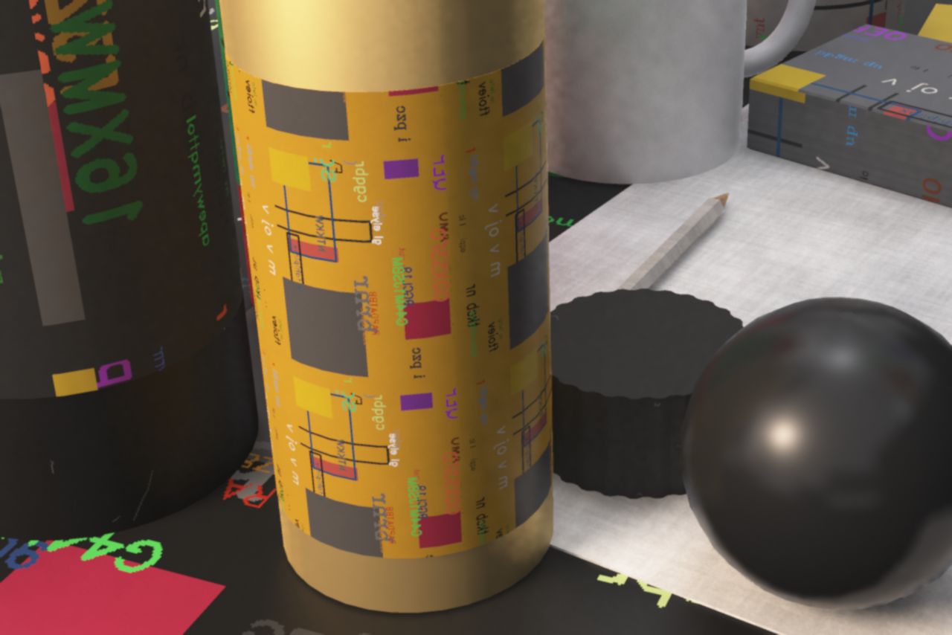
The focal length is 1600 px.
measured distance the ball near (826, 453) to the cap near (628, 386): 7.6 centimeters
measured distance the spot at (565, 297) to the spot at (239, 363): 11.9 centimeters
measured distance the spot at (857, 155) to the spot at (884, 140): 1.2 centimeters
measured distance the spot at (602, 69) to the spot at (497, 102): 23.7 centimeters
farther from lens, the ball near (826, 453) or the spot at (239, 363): The spot at (239, 363)
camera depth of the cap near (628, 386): 38.1 centimeters
